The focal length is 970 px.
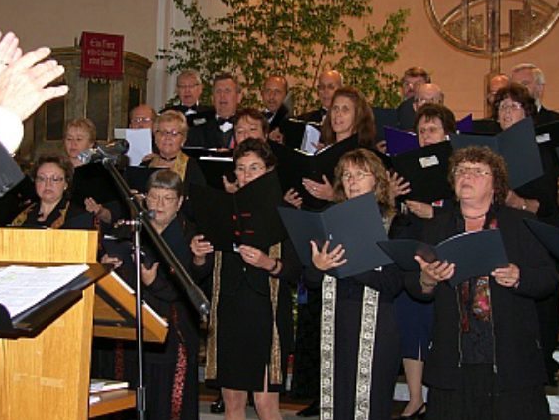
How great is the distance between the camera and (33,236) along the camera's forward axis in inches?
102

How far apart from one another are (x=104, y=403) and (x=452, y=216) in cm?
200

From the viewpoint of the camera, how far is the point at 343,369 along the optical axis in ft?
13.9

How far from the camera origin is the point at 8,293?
2077 millimetres

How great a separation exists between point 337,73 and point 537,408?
387cm

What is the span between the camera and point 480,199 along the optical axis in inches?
163

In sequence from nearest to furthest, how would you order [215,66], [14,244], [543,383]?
[14,244] → [543,383] → [215,66]

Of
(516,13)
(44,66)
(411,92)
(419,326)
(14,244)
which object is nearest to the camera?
(44,66)

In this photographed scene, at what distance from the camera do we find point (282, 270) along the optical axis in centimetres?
454

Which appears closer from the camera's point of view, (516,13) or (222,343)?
(222,343)

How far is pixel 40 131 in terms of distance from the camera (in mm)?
9949

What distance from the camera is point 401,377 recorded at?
18.7 feet

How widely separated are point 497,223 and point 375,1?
11.1m

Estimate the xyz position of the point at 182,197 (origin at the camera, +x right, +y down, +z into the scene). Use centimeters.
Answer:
(-50, -6, 504)

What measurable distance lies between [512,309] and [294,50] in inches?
256

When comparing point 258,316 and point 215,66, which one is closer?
point 258,316

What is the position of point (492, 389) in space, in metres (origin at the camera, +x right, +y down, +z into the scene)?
(0.85, 0.72, 3.91)

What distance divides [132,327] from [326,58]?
10449mm

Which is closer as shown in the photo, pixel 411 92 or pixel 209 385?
pixel 209 385

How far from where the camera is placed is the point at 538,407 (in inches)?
155

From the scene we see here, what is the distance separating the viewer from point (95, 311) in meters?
2.86

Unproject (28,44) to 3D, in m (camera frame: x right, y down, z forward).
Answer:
(-2.83, -1.86, 10.83)

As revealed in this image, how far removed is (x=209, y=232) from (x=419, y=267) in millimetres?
1013
